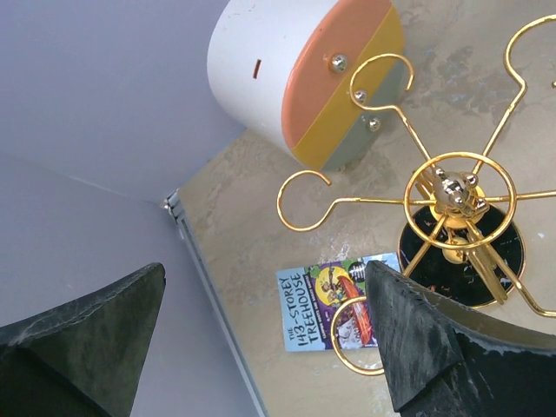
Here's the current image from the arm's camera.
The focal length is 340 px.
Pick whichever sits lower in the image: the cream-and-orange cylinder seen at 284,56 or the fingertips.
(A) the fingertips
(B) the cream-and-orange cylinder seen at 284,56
(A) the fingertips
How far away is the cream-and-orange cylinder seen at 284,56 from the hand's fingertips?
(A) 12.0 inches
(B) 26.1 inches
(A) 12.0 inches
